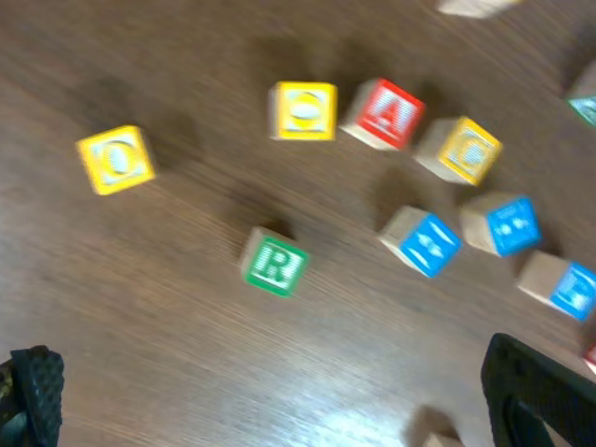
> If the arm must grab whichever item is horizontally nearer the left edge of the image, which does it take, the block seen at 385,112 or the blue-faced cube seen at 555,279?
A) the blue-faced cube
B) the block
B)
> If the camera were level and pointing due south, would the blue-faced cube seen at 555,279 be toward the east or west?
A) west
B) east
A)
